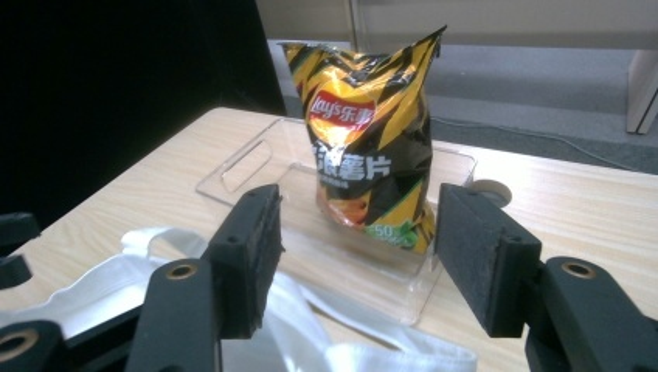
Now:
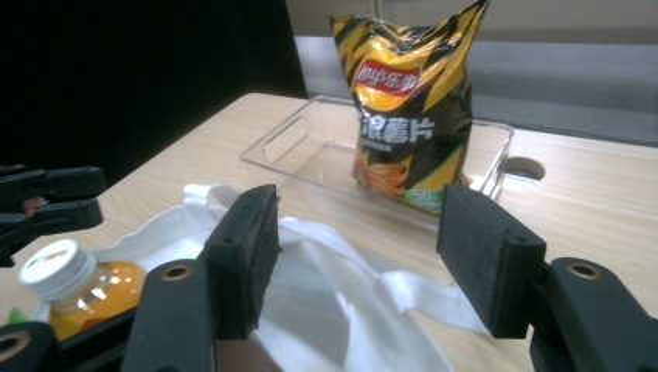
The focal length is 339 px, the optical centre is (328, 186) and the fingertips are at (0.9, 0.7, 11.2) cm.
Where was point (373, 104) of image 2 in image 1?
[328, 139]
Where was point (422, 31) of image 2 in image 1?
[379, 59]
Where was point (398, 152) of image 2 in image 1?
[355, 189]
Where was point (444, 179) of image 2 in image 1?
[406, 213]
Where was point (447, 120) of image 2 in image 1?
[405, 156]
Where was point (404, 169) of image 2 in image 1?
[363, 205]
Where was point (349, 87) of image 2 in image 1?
[305, 118]
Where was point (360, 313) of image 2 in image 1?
out of view
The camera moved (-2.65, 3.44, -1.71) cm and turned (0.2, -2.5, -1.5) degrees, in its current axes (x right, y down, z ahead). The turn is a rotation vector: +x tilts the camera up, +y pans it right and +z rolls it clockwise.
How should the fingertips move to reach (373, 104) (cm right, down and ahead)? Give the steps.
Same point in image 1: (328, 139)
Lens distortion: small
Without the rotation = (328, 139) rotated by (-0.2, 2.5, 1.5) degrees = (344, 140)
Disparity in y = 140 - 104 = 36 px
Pixels from centre = 140 - 186 = -46 px
Depth = (focal length · move down - pixels from centre · move ahead) / disparity = (339 · 3.44 - (-46) · (-1.71)) / 36 = (1166.16 - 78.66) / 36 = 1087.5 / 36 = 30.2 cm
Right of the camera = (x - centre x) · depth / focal length = (373 - 328) · 30.2 / 339 = 4.0 cm
Down from the camera = (y - centre y) · depth / focal length = (104 - 186) · 30.2 / 339 = -7.3 cm
From the fingertips = (right, down, depth) - fingertips = (4.0, -7.3, 30.2) - (0.9, 0.7, 11.2) = (3.1, -8.0, 19.0) cm
Is that point where the fingertips would close? no
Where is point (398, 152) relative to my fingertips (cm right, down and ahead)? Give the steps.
Same point in image 1: (355, 189)
Lens distortion: small
Without the rotation = (355, 189) rotated by (-0.2, 2.5, 1.5) degrees = (370, 191)
Disparity in y = 191 - 152 = 39 px
Pixels from centre = 191 - 186 = 5 px
Depth = (focal length · move down - pixels from centre · move ahead) / disparity = (339 · 3.44 - 5 · (-1.71)) / 39 = (1166.16 - (-8.55)) / 39 = 1174.71 / 39 = 30.1 cm
Right of the camera = (x - centre x) · depth / focal length = (398 - 328) · 30.1 / 339 = 6.2 cm
Down from the camera = (y - centre y) · depth / focal length = (152 - 186) · 30.1 / 339 = -3.0 cm
From the fingertips = (right, down, depth) - fingertips = (6.2, -3.0, 30.1) - (0.9, 0.7, 11.2) = (5.3, -3.7, 18.9) cm
Is that point where the fingertips would close? no
